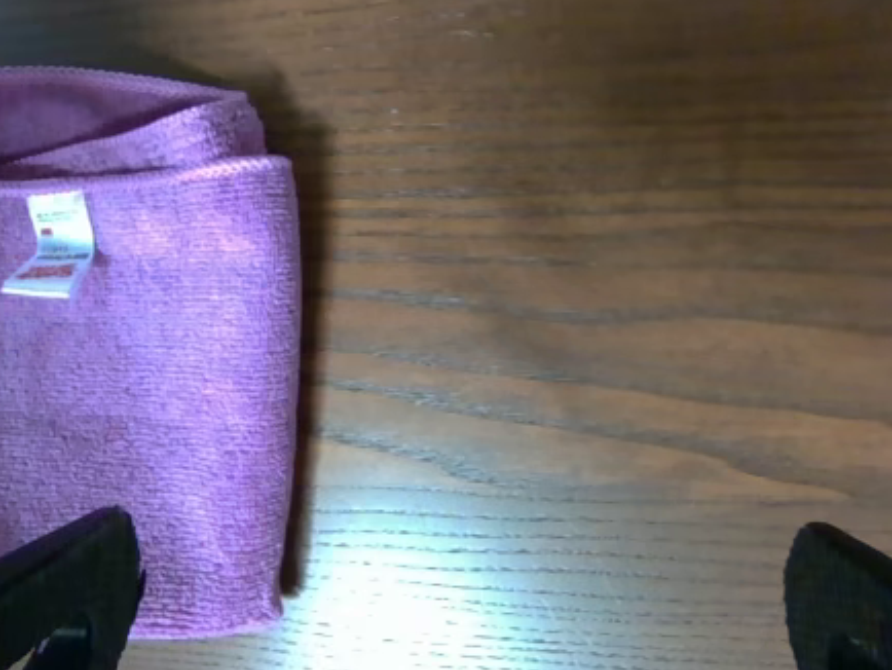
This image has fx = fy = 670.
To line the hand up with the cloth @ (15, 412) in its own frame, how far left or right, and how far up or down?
left 14.2 centimetres; down 4.2 centimetres
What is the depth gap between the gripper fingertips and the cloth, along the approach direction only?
about 10.8 centimetres
